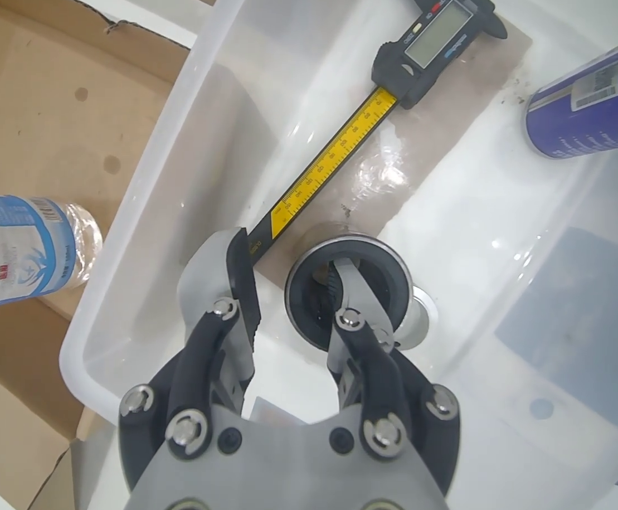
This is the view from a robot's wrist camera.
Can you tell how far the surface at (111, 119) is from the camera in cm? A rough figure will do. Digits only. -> 17
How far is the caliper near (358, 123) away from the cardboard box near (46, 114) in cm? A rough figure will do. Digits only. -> 23
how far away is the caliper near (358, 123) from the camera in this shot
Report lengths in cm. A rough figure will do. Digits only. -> 16
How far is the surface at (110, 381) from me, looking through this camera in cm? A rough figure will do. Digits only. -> 10
